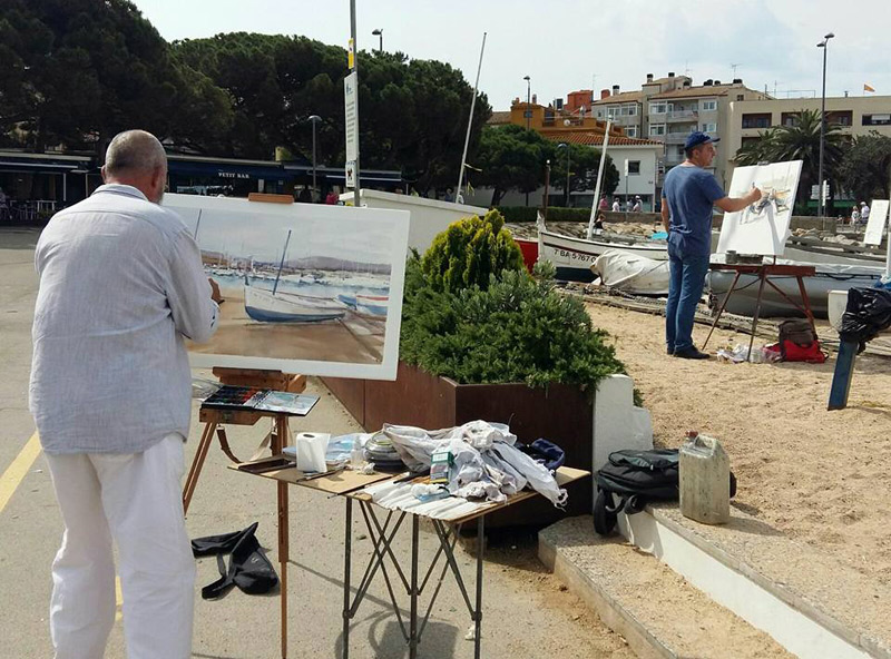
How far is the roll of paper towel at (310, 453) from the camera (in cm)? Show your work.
Edge pixels: (312, 432), (312, 473)
Actual size ≈ 17.0 cm
Size in pixels = 473 − 432 = 41 px
Focal length ≈ 860 px
Depth = focal length × actual size ÷ size in pixels = 860 × 17.0 ÷ 41 = 356.6 cm
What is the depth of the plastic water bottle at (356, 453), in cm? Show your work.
Edge pixels: (361, 433), (357, 469)
Actual size ≈ 16.2 cm
Size in pixels = √((361 − 357)² + (469 − 433)²) = 36 px
Depth = focal length × actual size ÷ size in pixels = 860 × 16.2 ÷ 36 = 387.0 cm
